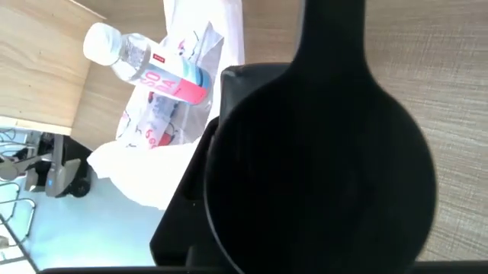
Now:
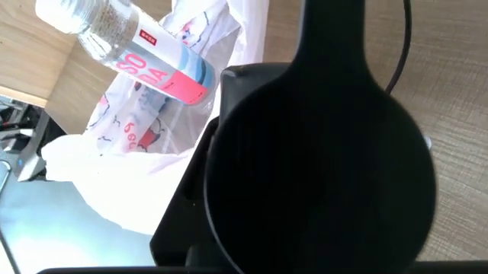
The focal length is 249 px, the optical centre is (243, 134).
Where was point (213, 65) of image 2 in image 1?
[208, 70]
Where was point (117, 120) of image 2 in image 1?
[138, 129]
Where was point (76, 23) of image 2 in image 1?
[112, 57]
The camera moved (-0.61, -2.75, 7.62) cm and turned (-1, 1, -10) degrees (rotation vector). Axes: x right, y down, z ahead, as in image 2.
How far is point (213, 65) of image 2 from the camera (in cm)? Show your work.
In image 1: (208, 70)
Lens distortion: small
Without the rotation = (208, 70) rotated by (1, -1, 10) degrees = (216, 60)
Parallax in y = 60 - 65 = -5 px, too small to triangulate
Depth ≈ 34.2 cm
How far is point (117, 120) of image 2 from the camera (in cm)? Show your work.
In image 1: (138, 129)
Lens distortion: small
Without the rotation = (138, 129) rotated by (1, -1, 10) degrees = (136, 106)
Parallax in x = 136 - 117 = 19 px
Pixels from centre = 136 - 243 = -107 px
Depth = (focal length * move right - pixels from centre * move ahead) / parallax = (249 * (-0.61) - (-107) * 7.62) / 19 = (-151.89 - (-815.34)) / 19 = 663.45 / 19 = 34.9 cm
